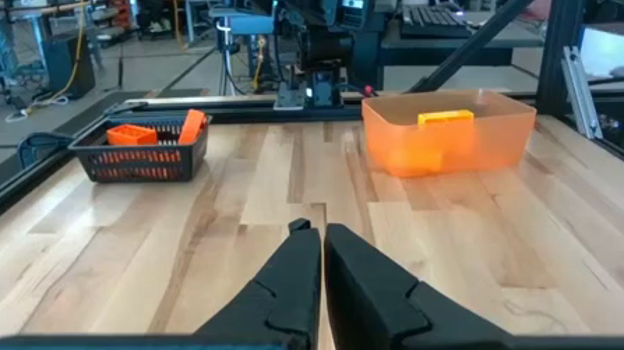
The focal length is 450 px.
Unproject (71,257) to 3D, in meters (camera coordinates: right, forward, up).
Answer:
(-0.186, 0.338, -0.064)

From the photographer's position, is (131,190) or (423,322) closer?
(423,322)

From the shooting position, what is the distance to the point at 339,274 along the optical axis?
8.6 centimetres

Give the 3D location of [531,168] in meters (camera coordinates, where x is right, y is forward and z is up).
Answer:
(0.205, 0.436, 0.007)

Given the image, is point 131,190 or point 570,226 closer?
point 570,226

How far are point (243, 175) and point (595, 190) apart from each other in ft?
1.020

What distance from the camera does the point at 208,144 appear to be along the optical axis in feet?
1.654

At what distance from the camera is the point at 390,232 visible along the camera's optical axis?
1.174 ft

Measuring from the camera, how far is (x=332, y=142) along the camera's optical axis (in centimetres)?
49.6

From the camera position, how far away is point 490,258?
328 millimetres

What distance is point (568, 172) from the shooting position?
1.405ft

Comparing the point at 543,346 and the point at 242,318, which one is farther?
the point at 242,318

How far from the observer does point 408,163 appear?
1.442ft

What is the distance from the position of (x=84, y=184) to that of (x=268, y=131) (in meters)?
0.207

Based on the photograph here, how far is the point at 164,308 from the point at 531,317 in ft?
0.748

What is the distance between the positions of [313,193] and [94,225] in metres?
0.191

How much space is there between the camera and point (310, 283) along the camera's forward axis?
0.073 meters

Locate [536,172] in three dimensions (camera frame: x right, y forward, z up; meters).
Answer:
(0.207, 0.430, 0.003)

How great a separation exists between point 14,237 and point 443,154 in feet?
1.274

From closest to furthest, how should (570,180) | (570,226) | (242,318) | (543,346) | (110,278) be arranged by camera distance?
(543,346) → (242,318) → (110,278) → (570,226) → (570,180)

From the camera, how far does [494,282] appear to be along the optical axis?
0.308 metres

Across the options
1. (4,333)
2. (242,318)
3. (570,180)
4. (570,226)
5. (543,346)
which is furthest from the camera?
(570,180)

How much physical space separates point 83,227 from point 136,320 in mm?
130
